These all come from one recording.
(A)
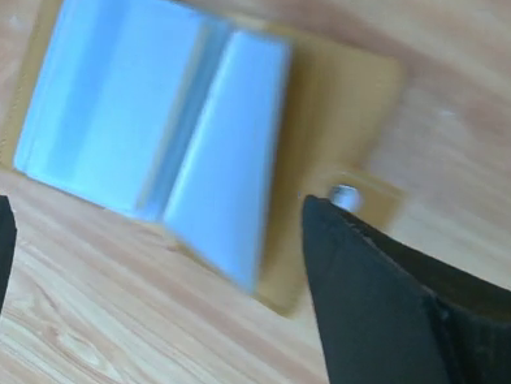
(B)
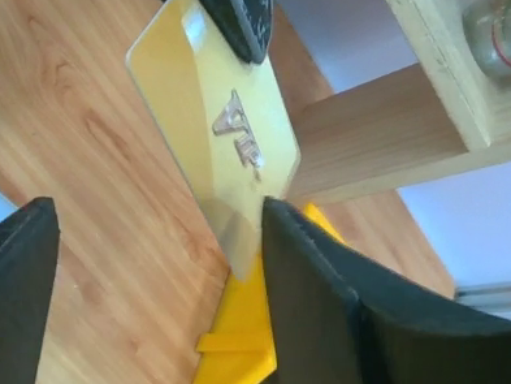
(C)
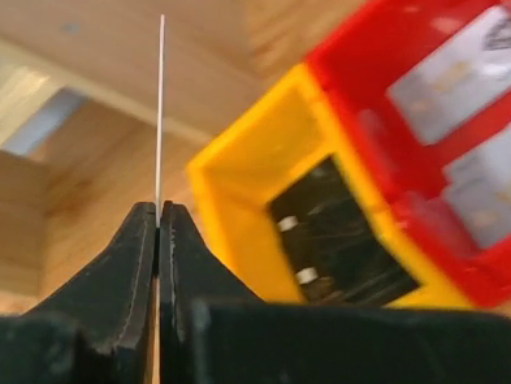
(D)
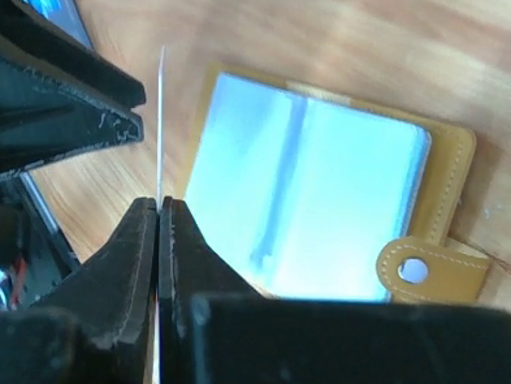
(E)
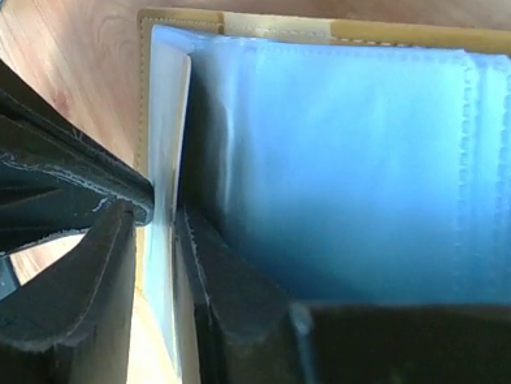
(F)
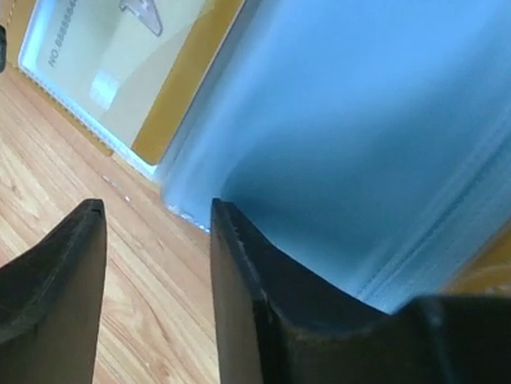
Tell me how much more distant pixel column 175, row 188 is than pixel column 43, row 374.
8.7 centimeters

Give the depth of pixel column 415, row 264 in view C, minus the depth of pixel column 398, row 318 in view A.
21.7 centimeters

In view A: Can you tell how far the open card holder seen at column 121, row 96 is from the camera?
23.3 centimeters

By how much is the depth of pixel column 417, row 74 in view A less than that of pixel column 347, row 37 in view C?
12.5 centimeters

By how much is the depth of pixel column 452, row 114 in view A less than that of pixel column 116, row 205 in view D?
15.6 centimeters

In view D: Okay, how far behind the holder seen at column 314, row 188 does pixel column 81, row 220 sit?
17.1 centimeters

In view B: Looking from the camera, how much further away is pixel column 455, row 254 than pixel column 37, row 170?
50.8 centimeters

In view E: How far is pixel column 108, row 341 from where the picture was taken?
9.2 centimeters

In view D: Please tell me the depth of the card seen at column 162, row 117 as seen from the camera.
36.3 centimeters

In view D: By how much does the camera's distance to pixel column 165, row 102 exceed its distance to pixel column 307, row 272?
9.6 centimeters

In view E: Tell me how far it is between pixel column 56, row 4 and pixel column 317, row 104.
16.5 centimeters

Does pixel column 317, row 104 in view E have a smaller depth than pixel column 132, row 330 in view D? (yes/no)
No

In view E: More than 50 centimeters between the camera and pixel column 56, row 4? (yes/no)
No

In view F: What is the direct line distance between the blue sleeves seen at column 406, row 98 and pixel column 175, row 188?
6.9 centimeters

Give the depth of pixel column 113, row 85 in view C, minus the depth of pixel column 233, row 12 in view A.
12.1 centimeters

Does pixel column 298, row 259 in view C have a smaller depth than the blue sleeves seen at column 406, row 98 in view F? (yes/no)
No

